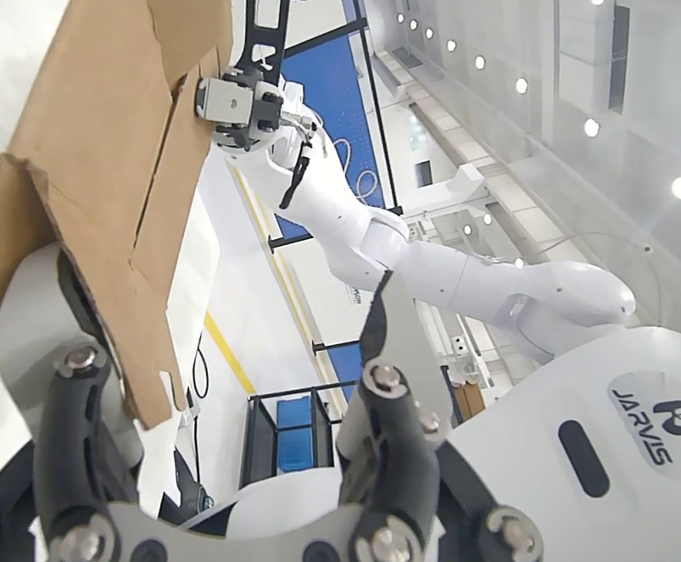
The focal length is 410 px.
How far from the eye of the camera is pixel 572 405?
429mm

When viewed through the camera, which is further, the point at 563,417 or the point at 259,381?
the point at 259,381

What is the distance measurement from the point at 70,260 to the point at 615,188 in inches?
215.38

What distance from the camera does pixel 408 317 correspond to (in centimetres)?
11.3

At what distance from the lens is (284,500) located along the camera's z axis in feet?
1.82

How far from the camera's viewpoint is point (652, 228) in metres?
4.43

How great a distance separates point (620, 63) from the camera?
4164 mm

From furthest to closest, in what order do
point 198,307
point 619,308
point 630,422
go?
point 198,307
point 619,308
point 630,422

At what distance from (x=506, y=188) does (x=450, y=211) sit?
0.74 meters

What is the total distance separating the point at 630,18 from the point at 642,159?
4.079 ft

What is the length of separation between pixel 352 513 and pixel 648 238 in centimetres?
529.5

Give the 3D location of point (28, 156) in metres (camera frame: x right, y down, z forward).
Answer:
(-0.069, -0.028, 0.076)

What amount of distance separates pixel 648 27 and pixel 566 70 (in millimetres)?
969

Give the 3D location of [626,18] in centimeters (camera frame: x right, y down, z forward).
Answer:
(247.6, -227.7, 389.8)

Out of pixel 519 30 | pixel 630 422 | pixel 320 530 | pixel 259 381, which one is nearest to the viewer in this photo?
pixel 320 530

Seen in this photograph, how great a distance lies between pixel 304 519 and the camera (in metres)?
0.51

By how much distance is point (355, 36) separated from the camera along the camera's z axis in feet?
9.14

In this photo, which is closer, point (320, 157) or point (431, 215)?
point (320, 157)

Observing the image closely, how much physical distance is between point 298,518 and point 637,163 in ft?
16.29

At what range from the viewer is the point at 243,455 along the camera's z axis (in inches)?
82.08

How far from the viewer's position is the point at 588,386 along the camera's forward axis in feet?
1.41

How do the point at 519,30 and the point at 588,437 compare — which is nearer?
the point at 588,437

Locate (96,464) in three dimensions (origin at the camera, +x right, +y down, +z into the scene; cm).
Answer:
(-4.2, 3.3, 6.4)
